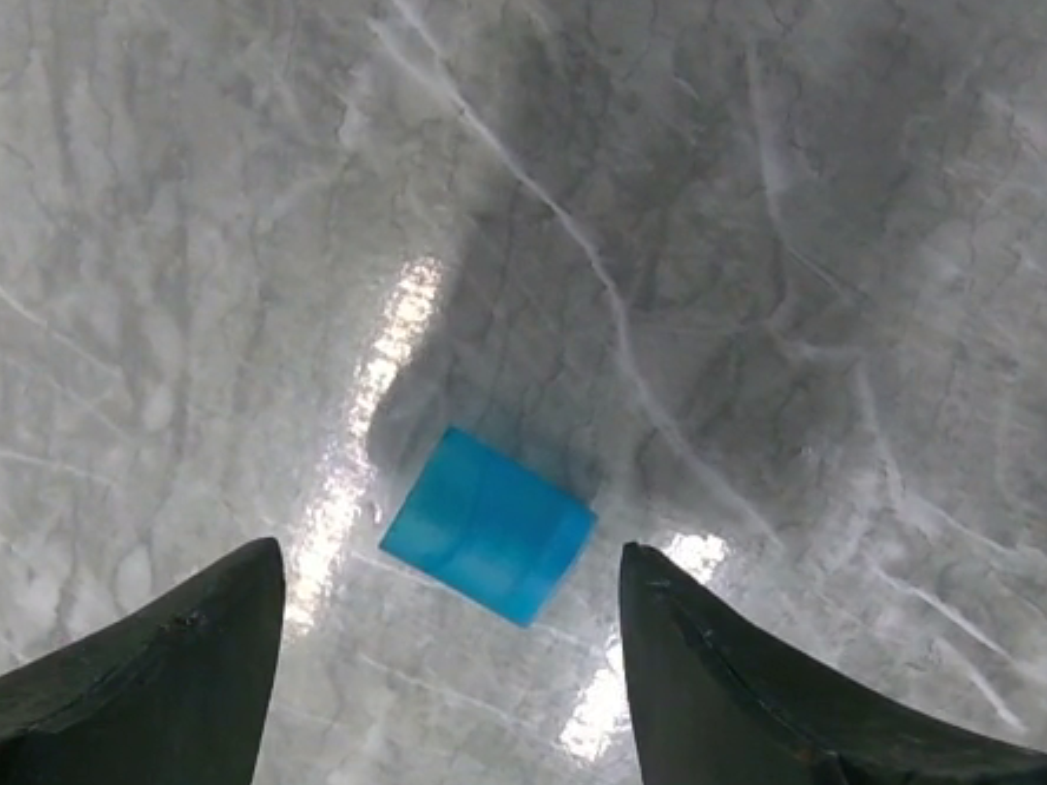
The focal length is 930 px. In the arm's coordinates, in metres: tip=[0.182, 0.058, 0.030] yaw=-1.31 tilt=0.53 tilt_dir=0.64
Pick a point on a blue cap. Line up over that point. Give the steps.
Blue cap: at (486, 526)
Where the gripper would land: (464, 539)
Offset right in the image: about 0.004 m
Offset up in the image: about 0.003 m
Image right, in the arm's axes = (cos(yaw), sin(yaw)) = (cos(-1.31), sin(-1.31)) = (0.258, -0.966)
Image up, in the arm's axes = (-sin(yaw), cos(yaw)) = (0.966, 0.258)
Move = offset right * image right + offset up * image up = 0.004 * (0.258, -0.966) + 0.003 * (0.966, 0.258) = (0.004, -0.003) m
Goal = tip + move = (0.182, 0.058) + (0.004, -0.003) = (0.186, 0.055) m
Length of the move = sqrt(0.004^2 + (-0.003)^2) = 0.005 m
Already lined up (within 0.02 m)? 0.005 < 0.02, so yes
